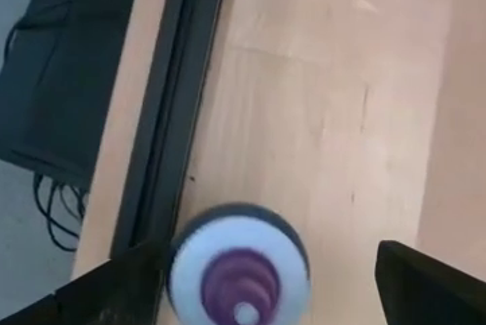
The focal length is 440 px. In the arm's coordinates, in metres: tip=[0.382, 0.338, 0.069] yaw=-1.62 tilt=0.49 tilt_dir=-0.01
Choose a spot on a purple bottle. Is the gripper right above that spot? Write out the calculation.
Purple bottle: at (240, 289)
Going straight down, the gripper lands at: (273, 258)
Gap right in the image: about -0.008 m
Gap up in the image: about -0.004 m
Image right, in the arm's axes = (cos(yaw), sin(yaw)) = (cos(-1.62), sin(-1.62)) = (-0.049, -0.999)
Image up, in the arm's axes = (-sin(yaw), cos(yaw)) = (0.999, -0.049)
Move = gap right * image right + gap up * image up = -0.008 * (-0.049, -0.999) + (-0.004) * (0.999, -0.049) = (-0.004, 0.008) m
New position = tip + move = (0.382, 0.338) + (-0.004, 0.008) = (0.378, 0.346) m
Length of the move = sqrt((-0.004)^2 + 0.008^2) = 0.009 m
Lined up (within 0.02 m)? 0.009 < 0.02, so yes
